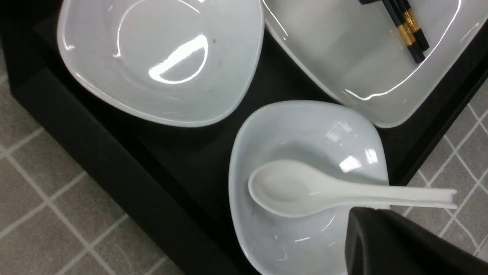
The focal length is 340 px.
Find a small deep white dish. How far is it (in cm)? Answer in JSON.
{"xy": [161, 55], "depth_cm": 24.8}
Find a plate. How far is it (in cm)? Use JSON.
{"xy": [336, 34], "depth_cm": 29.8}
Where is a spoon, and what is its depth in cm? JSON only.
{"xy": [295, 191], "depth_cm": 25.6}
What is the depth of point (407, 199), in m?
0.25
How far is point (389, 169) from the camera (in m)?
0.30
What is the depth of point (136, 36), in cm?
24.4
